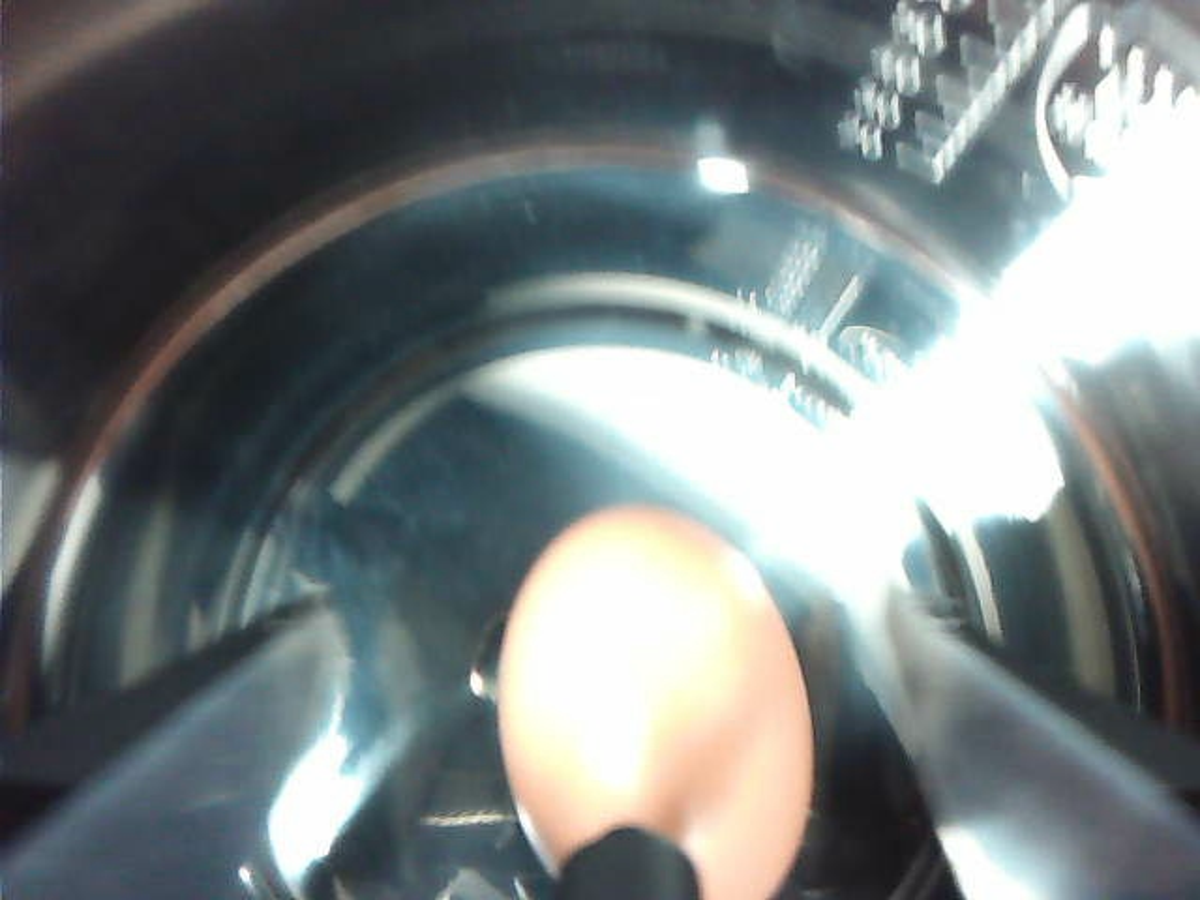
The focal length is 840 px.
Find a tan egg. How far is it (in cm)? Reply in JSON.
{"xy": [651, 698], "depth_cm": 8.6}
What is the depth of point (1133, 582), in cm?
13.9
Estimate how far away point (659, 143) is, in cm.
14.2
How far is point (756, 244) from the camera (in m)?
0.153
